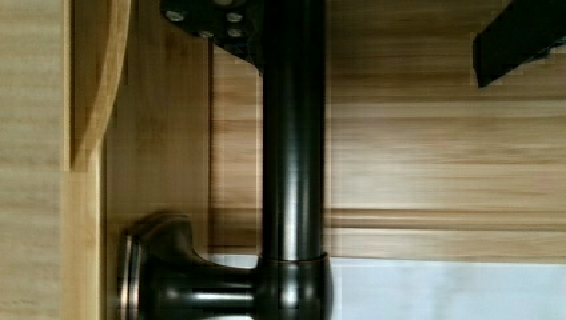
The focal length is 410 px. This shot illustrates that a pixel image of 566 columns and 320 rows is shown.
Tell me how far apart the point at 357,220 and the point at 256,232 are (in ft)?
0.17

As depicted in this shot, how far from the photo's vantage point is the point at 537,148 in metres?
0.20

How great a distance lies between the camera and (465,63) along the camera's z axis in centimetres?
20.6

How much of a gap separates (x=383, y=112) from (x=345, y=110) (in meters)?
0.02

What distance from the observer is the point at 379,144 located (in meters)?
0.21

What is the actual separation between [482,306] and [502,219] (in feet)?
0.15

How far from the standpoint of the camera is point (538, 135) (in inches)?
8.00

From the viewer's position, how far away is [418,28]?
8.21 inches

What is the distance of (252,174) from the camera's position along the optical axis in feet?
0.71

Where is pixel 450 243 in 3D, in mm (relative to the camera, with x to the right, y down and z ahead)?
(82, 45, 210)

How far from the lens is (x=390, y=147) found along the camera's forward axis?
211 mm

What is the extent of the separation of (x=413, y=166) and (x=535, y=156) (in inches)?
2.32

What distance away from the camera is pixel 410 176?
0.690 ft

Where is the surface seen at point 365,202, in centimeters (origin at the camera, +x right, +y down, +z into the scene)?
(3.9, 2.4, 21.4)

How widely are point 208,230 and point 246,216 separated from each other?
0.067 ft

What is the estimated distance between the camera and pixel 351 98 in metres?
0.21

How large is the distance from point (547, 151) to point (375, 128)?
0.08 metres

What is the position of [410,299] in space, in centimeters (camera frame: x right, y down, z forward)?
(6.4, 7.6, 21.7)
